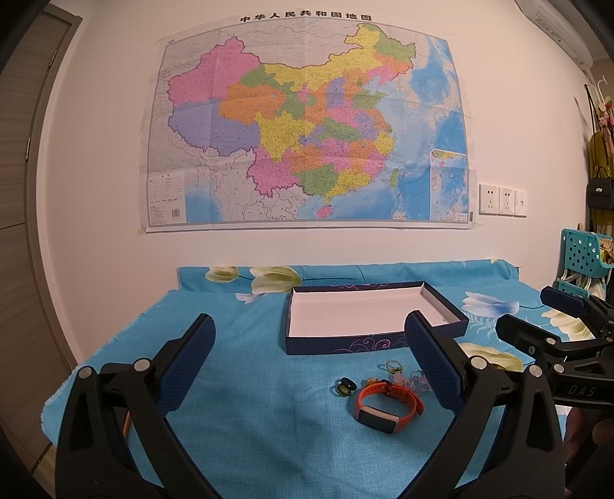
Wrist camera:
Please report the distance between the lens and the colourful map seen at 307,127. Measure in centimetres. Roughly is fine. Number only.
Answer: 51
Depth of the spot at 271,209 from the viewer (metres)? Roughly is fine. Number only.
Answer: 0.55
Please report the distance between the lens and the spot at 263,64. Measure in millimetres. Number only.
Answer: 469
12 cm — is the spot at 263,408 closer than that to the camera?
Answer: No.
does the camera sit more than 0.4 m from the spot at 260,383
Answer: No.
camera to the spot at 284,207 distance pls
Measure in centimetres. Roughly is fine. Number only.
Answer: 55
